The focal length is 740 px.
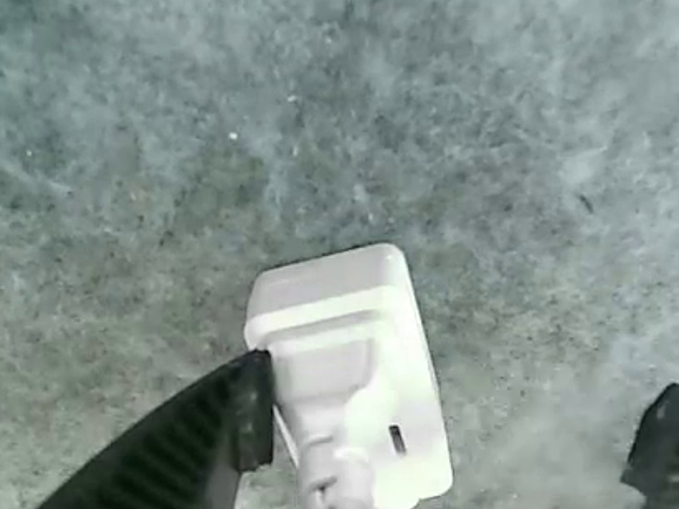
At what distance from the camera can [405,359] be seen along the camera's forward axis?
0.127 meters

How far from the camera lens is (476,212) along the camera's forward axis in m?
0.137

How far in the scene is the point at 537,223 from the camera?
0.138m

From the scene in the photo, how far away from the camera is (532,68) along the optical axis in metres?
0.125

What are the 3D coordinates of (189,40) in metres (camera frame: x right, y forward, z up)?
(-0.025, 0.125, 0.036)

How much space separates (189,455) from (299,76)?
0.064m

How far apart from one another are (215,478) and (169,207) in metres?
0.056

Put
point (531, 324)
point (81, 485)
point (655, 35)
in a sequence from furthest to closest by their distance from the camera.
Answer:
point (531, 324), point (655, 35), point (81, 485)

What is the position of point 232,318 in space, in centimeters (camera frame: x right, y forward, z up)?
(-2.2, 15.1, -1.3)

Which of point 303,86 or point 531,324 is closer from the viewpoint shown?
point 303,86

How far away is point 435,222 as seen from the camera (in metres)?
0.139

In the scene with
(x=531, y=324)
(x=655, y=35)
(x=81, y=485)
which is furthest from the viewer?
(x=531, y=324)

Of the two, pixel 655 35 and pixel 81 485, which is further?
pixel 655 35

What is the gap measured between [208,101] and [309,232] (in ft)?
0.099

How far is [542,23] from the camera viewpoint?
12.1 cm

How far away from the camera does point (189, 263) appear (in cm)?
14.5

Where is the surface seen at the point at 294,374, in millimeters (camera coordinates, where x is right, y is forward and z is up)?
(-7, 123, -20)

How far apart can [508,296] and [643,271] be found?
0.025m

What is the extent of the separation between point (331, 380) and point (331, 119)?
4.5 cm

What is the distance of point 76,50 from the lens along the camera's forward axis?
0.127 m

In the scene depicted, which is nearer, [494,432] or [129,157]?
[129,157]

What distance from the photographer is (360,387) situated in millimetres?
119
